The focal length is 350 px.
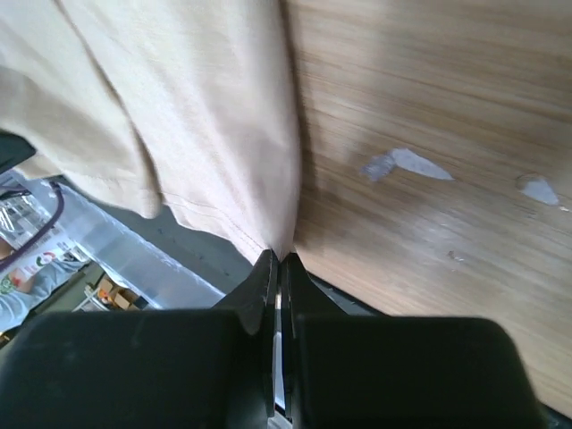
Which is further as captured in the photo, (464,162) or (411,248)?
(411,248)

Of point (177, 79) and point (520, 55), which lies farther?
point (177, 79)

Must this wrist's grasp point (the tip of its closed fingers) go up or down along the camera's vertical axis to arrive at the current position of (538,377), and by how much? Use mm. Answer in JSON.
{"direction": "down", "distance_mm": 43}

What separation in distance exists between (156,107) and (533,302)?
0.508 feet

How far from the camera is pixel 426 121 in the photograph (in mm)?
84

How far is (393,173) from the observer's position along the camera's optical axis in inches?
4.03

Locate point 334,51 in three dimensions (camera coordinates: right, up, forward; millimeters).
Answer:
(12, 40, 86)

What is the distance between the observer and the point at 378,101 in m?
0.088

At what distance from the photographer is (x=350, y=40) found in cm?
8.2

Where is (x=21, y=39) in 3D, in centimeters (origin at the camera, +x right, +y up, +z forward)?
(-13.4, 8.8, 17.5)

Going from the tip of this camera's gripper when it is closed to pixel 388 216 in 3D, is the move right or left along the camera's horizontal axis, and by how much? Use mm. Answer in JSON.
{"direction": "right", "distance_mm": 36}

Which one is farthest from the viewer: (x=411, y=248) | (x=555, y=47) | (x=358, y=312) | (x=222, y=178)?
(x=358, y=312)

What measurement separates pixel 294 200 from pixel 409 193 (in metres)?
0.042

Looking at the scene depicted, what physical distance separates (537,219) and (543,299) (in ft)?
0.105

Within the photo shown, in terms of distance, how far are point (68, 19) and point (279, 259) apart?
0.427ft

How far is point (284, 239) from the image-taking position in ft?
0.454

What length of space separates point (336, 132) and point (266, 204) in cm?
4.2

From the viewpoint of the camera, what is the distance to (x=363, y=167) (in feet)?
0.354

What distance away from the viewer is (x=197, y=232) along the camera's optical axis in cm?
24.0

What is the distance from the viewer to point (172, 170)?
180mm

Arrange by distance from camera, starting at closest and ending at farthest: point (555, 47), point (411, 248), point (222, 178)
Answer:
point (555, 47) < point (411, 248) < point (222, 178)

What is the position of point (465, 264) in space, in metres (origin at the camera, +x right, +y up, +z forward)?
(0.056, -0.016, 0.110)

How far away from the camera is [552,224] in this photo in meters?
0.083

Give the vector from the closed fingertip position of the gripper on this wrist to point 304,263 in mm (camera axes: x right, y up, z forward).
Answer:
(11, -7, 31)

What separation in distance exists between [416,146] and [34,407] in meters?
0.089

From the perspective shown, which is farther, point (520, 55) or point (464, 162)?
point (464, 162)

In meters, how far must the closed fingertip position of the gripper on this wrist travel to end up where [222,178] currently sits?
0.042
